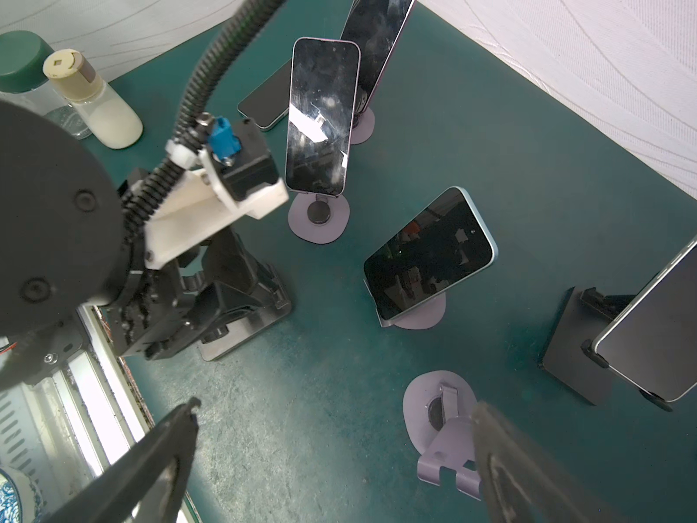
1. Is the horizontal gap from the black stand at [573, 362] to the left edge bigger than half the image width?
yes
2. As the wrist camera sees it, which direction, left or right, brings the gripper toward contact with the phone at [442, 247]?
right
